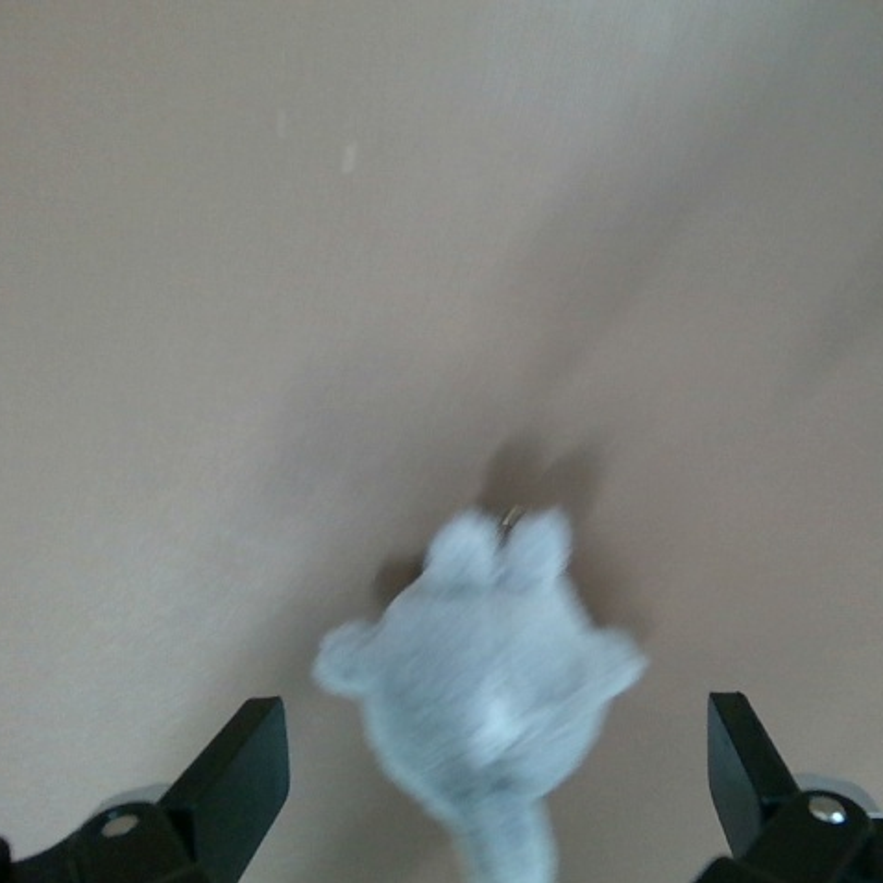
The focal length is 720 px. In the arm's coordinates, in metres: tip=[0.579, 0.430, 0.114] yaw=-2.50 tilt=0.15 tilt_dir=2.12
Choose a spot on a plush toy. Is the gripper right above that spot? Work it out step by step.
Plush toy: pixel (486, 678)
Spot straight below the gripper: (513, 565)
Offset right in the picture: about -0.008 m
Offset up in the picture: about -0.024 m
Picture right, in the arm's axes = (cos(yaw), sin(yaw)) = (cos(-2.50), sin(-2.50)) = (-0.801, -0.598)
Picture up, in the arm's axes = (-sin(yaw), cos(yaw)) = (0.598, -0.801)
Move = offset right * picture right + offset up * picture up = -0.008 * (-0.801, -0.598) + (-0.024) * (0.598, -0.801) = (-0.008, 0.024) m
Goal = tip + move = (0.579, 0.430) + (-0.008, 0.024) = (0.571, 0.454) m
Distance to move = sqrt((-0.008)^2 + 0.024^2) = 0.025 m
Lined up (within 0.02 m)? 0.025 >= 0.02, so no
